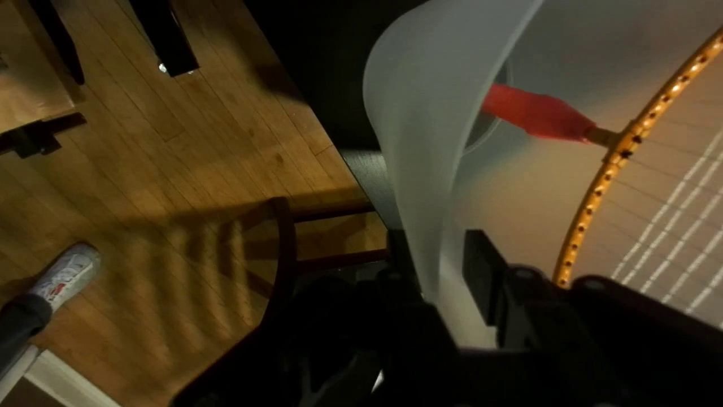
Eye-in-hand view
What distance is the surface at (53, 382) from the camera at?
The depth is 130.8 centimeters.
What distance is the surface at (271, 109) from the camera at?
The depth is 113.1 centimeters.
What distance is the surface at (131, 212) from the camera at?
The depth is 118.1 centimeters.
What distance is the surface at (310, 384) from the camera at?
The depth is 10.5 centimeters.
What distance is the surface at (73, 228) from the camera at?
The depth is 116.8 centimeters.
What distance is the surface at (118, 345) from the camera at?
The depth is 135.0 centimeters.
